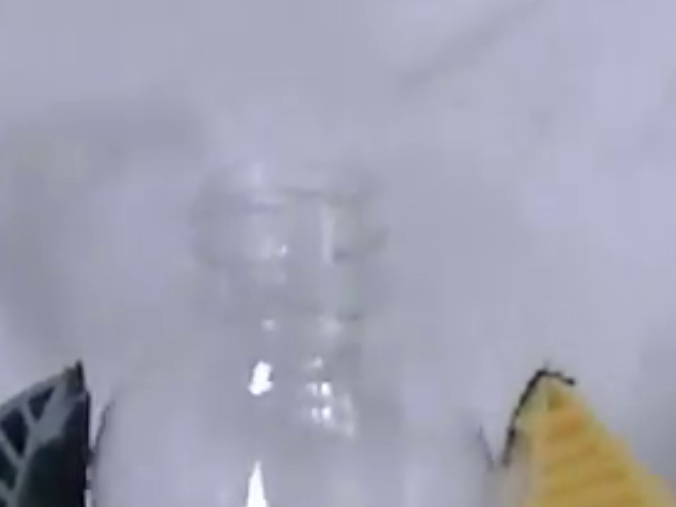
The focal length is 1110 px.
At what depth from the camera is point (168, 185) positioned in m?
0.132

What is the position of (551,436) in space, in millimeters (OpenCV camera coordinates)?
(21, 18, 117)

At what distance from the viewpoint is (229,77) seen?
0.427 ft

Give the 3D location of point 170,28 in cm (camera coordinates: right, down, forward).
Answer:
(-1.9, -2.6, 12.7)

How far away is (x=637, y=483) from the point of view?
0.109 metres

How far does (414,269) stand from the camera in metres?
0.143

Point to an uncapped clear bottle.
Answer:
(298, 498)

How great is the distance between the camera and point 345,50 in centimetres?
13.2

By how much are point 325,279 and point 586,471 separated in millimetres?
41

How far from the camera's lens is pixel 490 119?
5.49 inches

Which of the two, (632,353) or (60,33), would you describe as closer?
(60,33)

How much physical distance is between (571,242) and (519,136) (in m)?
0.016

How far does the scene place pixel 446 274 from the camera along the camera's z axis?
144mm

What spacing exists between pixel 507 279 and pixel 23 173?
2.46 inches

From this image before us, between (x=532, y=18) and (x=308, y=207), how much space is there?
0.114 ft

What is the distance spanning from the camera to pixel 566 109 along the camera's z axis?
0.463ft
